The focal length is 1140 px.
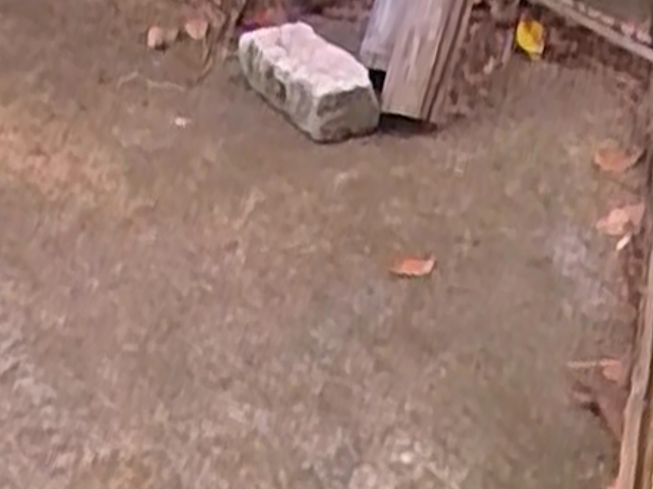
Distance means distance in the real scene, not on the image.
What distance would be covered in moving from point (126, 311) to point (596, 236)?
46.9 centimetres

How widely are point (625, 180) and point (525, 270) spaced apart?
0.204 metres

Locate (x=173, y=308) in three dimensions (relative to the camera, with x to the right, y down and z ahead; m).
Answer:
(-0.144, 0.060, 1.068)

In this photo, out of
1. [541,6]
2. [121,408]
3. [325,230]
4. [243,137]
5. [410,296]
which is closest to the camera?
[121,408]

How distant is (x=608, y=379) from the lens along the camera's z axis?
96.0cm

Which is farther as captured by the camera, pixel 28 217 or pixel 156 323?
pixel 28 217

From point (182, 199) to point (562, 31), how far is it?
57.8cm

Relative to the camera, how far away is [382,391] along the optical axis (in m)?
0.973

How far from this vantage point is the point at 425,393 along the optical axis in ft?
3.188

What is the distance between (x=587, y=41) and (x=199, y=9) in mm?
528

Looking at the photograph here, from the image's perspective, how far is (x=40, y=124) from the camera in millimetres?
1342

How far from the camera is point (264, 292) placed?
1087mm

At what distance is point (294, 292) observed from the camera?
3.571 ft

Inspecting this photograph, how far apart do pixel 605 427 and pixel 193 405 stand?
341 mm

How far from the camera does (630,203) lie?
118.4 cm

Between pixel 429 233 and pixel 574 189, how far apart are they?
0.188m

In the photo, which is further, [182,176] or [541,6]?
[541,6]

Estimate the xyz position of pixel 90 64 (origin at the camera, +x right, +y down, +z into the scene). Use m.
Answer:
(-0.311, -0.238, 1.492)

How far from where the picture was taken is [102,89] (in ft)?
4.662

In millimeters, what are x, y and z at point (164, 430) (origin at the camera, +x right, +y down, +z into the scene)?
(-134, 155, 939)

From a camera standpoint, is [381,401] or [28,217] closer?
[381,401]

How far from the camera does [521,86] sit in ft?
4.606

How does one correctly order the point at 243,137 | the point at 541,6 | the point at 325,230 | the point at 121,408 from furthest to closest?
the point at 541,6 > the point at 243,137 > the point at 325,230 > the point at 121,408
